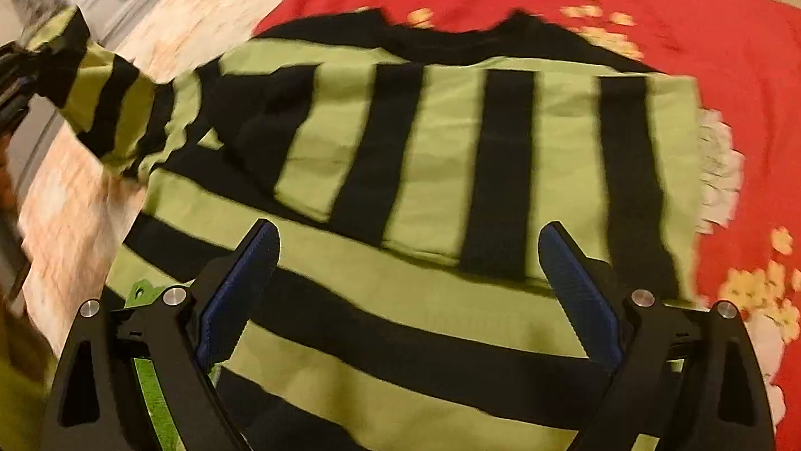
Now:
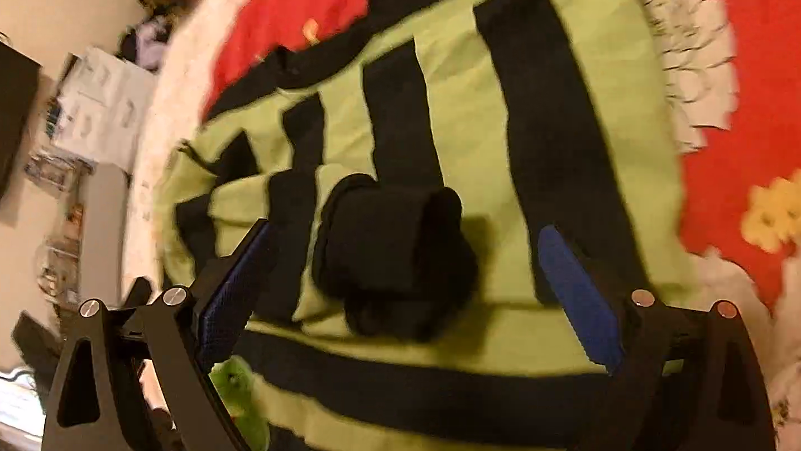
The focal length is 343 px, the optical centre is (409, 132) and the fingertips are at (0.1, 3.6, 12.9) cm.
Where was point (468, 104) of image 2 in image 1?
[569, 142]
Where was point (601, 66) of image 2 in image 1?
[670, 161]
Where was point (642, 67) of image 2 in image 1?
[690, 172]
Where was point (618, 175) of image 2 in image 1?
[663, 230]
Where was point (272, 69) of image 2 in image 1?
[371, 27]
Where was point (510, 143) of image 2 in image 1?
[603, 184]
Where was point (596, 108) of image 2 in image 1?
[662, 185]
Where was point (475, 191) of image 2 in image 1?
[561, 206]
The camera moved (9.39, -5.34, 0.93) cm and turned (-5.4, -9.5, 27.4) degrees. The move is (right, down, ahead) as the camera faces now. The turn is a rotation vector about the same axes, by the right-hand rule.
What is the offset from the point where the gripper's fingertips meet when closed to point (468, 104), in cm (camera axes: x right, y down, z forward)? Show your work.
Match in image 1: (569, 142)
Lens distortion: too large to triangulate
Estimated depth: about 17.6 cm
Right of the camera = (x - centre x) * depth / focal length = (468 - 409) * 17.6 / 343 = 3.0 cm
Down from the camera = (y - centre y) * depth / focal length = (104 - 132) * 17.6 / 343 = -1.4 cm
From the fingertips = (right, down, depth) - fingertips = (3.0, -1.4, 17.6) - (0.1, 3.6, 12.9) = (2.9, -5.0, 4.7) cm
Between the fingers? no
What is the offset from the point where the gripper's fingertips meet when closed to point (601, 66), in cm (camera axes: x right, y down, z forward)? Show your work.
Match in image 1: (670, 161)
Lens distortion: too large to triangulate
Estimated depth: about 13.5 cm
Right of the camera: about 8.6 cm
Down from the camera: about -3.0 cm
From the fingertips = (right, down, depth) - fingertips = (8.6, -3.0, 13.5) - (0.1, 3.6, 12.9) = (8.5, -6.6, 0.6) cm
Between the fingers? no
